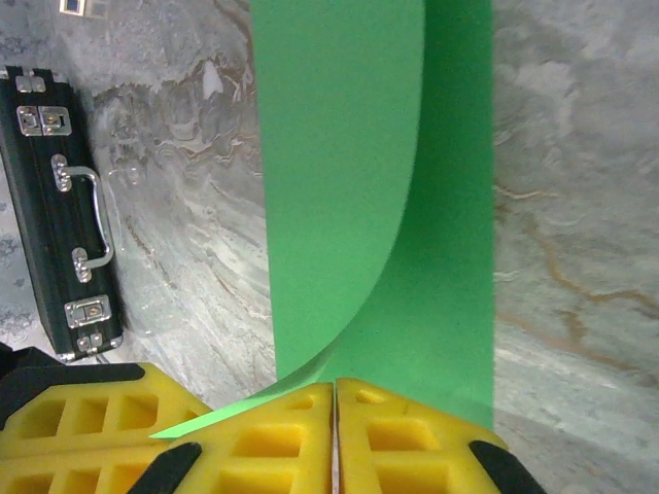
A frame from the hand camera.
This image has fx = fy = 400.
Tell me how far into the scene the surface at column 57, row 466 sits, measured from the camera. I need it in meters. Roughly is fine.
~0.10 m

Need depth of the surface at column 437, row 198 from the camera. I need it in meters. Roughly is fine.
~0.12 m

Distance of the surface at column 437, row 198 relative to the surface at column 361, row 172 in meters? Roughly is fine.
~0.03 m

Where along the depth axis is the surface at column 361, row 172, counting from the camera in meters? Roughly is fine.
~0.14 m

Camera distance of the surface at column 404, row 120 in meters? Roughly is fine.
~0.12 m

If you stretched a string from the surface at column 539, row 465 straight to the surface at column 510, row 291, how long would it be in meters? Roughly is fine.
~0.05 m

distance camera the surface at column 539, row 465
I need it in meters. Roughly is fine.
~0.11 m

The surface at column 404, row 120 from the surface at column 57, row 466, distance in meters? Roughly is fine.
~0.13 m

